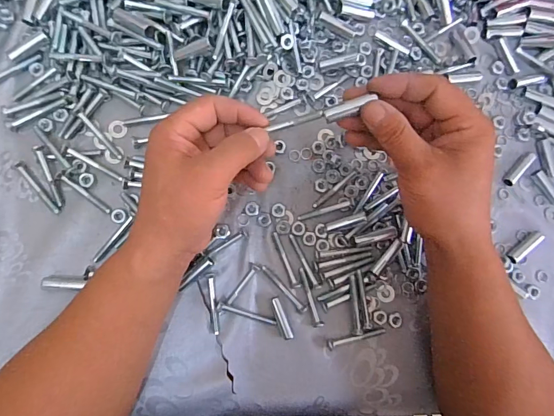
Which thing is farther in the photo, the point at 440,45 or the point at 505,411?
the point at 440,45

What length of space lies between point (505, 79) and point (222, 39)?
286mm

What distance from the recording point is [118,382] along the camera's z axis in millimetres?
286

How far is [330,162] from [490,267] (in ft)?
0.545

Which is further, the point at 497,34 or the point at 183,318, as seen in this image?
the point at 497,34

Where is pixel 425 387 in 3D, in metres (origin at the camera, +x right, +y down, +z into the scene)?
(0.140, 0.170, 0.354)

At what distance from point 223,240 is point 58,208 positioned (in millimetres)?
150

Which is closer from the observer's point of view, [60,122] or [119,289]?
[119,289]

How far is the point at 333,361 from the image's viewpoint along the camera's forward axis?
0.354 metres

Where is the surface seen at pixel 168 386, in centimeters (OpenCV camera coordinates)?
(-9.7, 16.0, 34.4)

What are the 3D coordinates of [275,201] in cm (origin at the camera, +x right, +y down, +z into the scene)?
(-0.1, -0.6, 36.8)

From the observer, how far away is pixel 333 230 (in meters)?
0.368

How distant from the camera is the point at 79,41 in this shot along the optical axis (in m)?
0.367

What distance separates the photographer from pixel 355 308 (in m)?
0.353

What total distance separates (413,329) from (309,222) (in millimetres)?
142

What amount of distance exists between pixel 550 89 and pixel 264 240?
33.4 centimetres

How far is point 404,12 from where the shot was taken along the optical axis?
0.394 meters

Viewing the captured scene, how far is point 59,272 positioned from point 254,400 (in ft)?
0.690

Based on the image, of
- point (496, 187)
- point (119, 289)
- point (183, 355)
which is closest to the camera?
point (119, 289)

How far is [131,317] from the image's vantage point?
0.278 metres

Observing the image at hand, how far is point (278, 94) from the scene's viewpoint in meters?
0.377

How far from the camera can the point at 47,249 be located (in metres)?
0.352

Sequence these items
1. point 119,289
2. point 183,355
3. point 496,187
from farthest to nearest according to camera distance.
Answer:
point 496,187, point 183,355, point 119,289
